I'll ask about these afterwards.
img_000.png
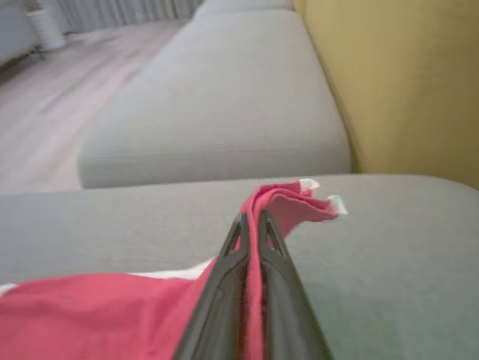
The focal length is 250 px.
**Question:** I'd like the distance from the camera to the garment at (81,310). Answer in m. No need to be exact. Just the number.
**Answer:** 0.17

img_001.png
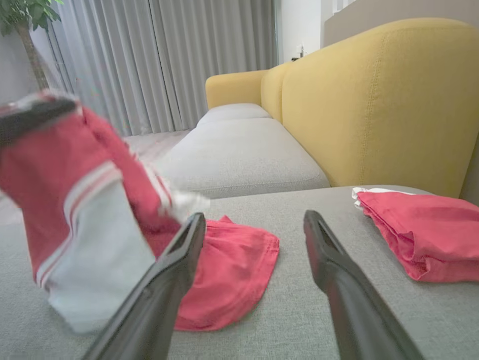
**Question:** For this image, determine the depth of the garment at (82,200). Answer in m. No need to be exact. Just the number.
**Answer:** 0.19

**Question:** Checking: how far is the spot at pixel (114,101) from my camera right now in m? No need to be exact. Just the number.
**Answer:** 3.66

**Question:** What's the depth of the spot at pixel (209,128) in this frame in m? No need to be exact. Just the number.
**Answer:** 1.31

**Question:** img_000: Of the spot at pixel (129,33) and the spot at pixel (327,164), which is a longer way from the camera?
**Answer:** spot at pixel (129,33)

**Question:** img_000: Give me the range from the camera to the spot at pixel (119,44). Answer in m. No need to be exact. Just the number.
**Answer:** 2.53

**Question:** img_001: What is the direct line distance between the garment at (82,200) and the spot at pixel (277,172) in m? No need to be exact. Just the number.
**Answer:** 0.51

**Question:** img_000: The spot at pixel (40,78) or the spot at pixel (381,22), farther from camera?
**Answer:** spot at pixel (40,78)

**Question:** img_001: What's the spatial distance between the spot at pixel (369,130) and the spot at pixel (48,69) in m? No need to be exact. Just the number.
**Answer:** 4.17

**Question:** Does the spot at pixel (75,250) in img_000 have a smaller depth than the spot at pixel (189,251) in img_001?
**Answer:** Nope

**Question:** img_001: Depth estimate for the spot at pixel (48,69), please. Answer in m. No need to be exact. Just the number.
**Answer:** 3.35

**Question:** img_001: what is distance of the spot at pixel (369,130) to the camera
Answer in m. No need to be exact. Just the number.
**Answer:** 0.56

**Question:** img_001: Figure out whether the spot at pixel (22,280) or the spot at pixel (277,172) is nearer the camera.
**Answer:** spot at pixel (22,280)

